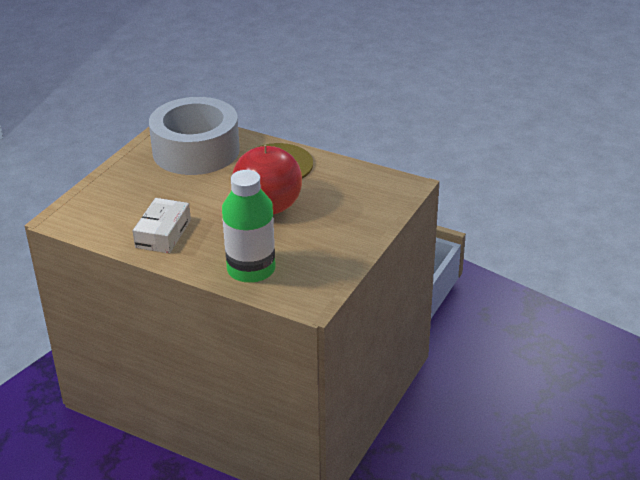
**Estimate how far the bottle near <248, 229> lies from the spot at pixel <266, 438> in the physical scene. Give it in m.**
roughly 0.27 m

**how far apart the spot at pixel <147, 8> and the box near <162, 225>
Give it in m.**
roughly 3.53 m

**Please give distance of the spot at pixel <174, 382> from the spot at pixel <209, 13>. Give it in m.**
roughly 3.43 m

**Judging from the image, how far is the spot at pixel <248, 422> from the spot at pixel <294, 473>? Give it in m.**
roughly 0.08 m

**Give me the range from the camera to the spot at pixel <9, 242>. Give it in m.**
roughly 3.25 m

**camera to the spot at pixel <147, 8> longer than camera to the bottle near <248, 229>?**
yes

